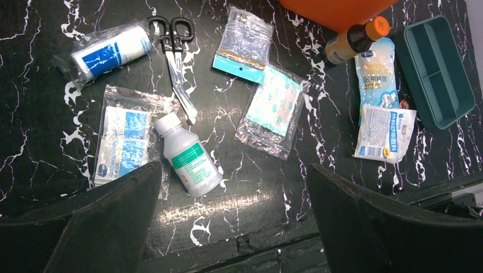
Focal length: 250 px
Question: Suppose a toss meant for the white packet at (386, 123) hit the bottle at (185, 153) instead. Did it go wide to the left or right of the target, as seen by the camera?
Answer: left

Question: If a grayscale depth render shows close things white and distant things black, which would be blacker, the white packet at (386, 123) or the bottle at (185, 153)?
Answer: the white packet

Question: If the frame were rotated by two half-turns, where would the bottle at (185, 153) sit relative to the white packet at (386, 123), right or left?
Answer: left

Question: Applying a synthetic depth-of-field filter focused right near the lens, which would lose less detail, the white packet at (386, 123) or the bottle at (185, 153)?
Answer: the bottle

